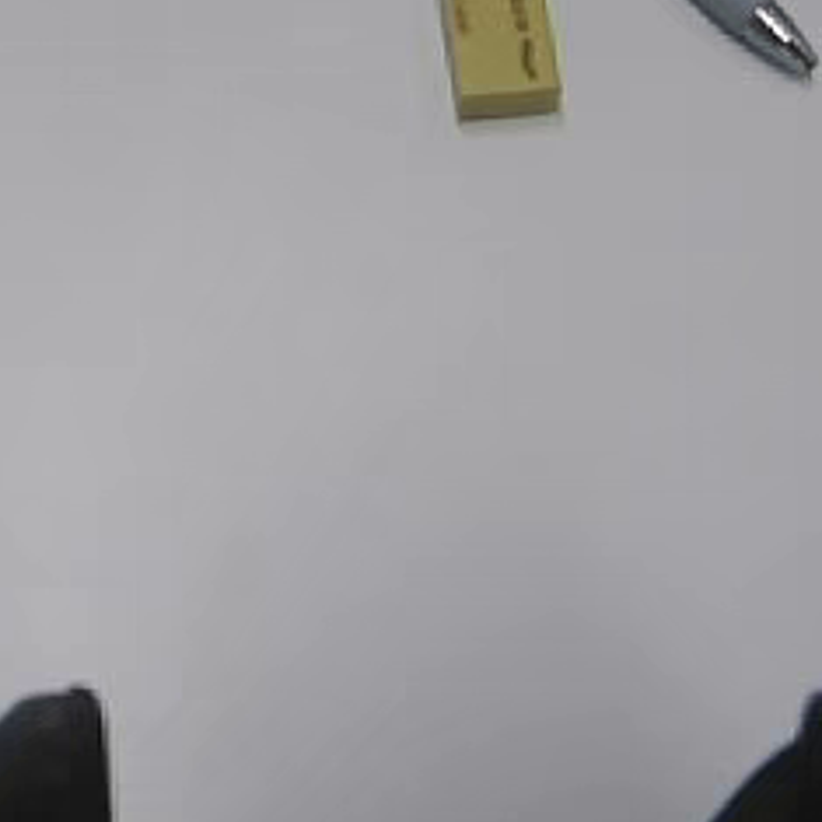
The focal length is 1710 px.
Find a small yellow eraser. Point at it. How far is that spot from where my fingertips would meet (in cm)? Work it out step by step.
Where the fingertips would meet: pixel (439, 810), depth ≈ 12.0 cm
Small yellow eraser: pixel (501, 54), depth ≈ 35.2 cm
Forward = object depth - fingertip depth = 35.2 - 12.0 = 23.2 cm
Right of the fingertips ≈ 1.7 cm
Down from the fingertips ≈ -9.4 cm
Distance = √(forward² + right² + down²) = √(23.2² + 1.7² + (-9.4)²) = 25.1 cm
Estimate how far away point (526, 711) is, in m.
0.32
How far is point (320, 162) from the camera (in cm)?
35.3
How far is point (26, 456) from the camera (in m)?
0.33
